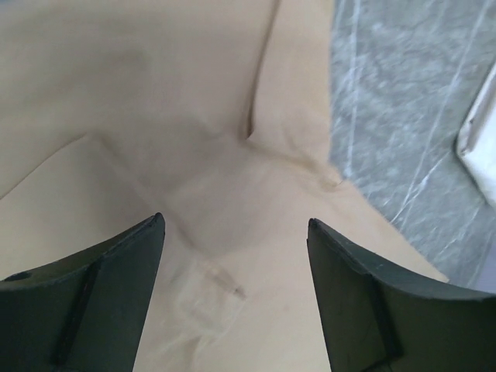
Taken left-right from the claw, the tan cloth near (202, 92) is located 0.022 metres to the left.
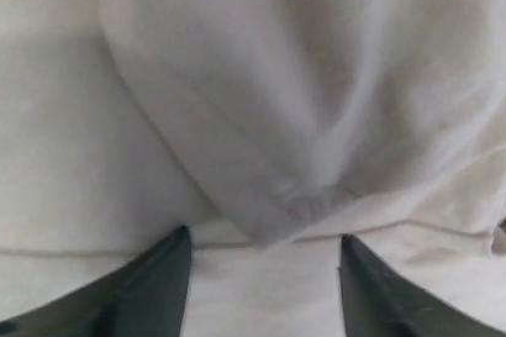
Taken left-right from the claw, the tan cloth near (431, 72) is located 0.044 metres to the right.
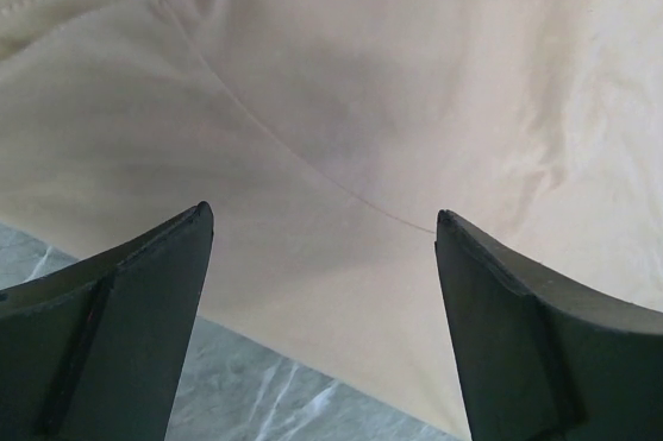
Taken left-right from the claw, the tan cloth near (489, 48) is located 0.073 metres to the right.
